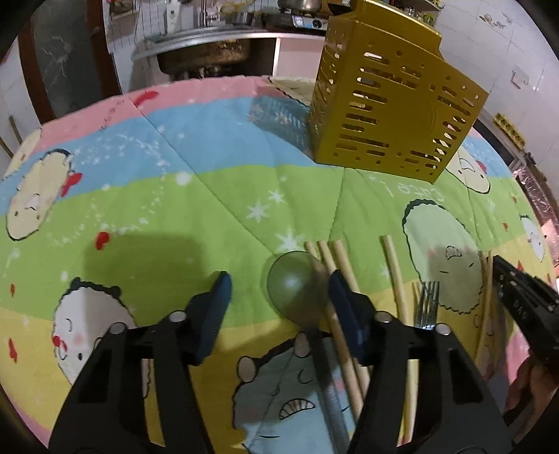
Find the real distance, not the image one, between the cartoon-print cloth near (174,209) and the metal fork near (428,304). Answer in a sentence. I'd say 201 mm.
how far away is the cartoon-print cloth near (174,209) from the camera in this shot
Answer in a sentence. I'd estimate 144 mm.
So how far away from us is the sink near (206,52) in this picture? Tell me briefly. About 674 mm.
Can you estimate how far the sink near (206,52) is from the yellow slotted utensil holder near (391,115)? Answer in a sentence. They're about 926 mm apart.
